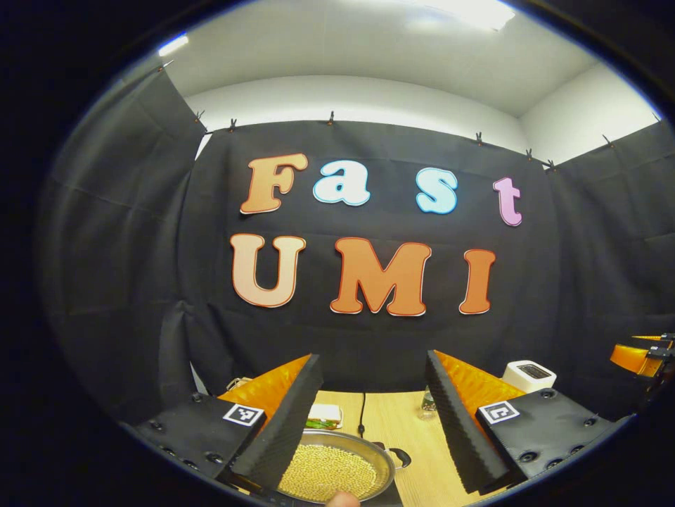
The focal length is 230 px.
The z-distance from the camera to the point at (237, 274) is 847 mm.
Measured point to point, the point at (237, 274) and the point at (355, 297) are 483 mm apart.
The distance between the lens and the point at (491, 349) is 727 mm.
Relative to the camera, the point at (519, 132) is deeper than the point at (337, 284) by 137 mm.
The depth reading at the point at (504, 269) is 762 mm.
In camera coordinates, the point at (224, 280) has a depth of 853 mm.
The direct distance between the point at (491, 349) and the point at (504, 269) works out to 412 mm.
